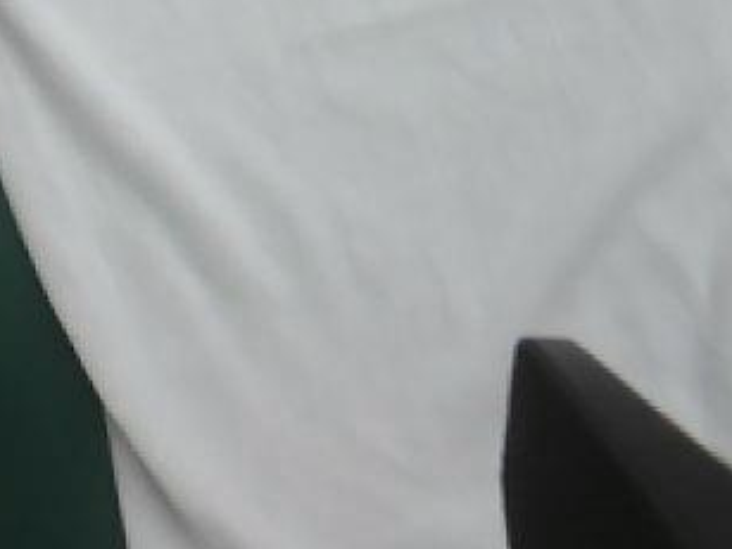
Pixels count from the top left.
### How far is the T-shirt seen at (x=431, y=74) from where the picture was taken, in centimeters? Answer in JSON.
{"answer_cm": 36.3}

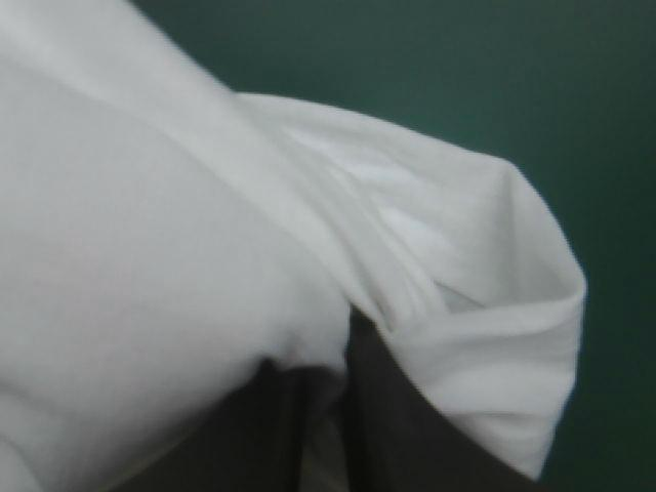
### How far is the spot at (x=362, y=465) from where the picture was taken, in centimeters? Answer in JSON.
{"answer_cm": 7.5}

